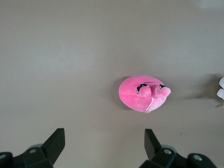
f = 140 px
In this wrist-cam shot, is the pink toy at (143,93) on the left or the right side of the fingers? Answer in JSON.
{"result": "right"}
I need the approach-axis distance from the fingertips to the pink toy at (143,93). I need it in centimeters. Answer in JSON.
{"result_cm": 26.9}
